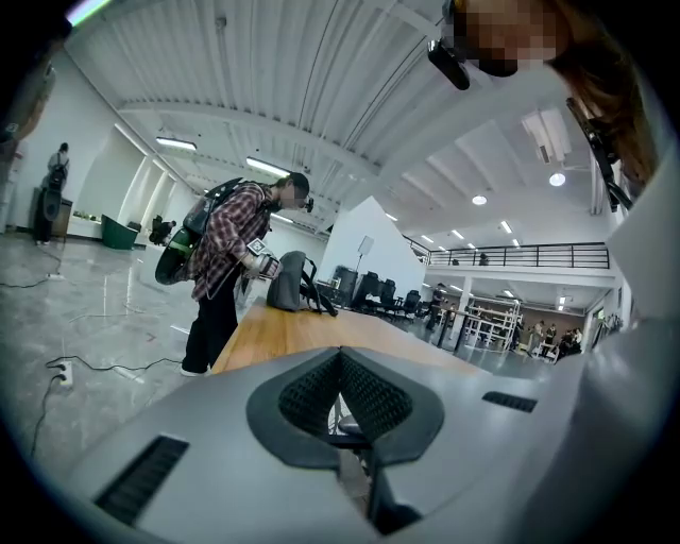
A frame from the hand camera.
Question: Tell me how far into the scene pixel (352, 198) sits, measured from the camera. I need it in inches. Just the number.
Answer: 136.6

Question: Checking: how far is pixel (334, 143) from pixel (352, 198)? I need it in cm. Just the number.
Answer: 139.8

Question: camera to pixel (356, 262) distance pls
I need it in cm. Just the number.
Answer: 428.1

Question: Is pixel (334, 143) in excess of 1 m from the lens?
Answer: Yes.

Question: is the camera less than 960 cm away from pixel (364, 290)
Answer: Yes.

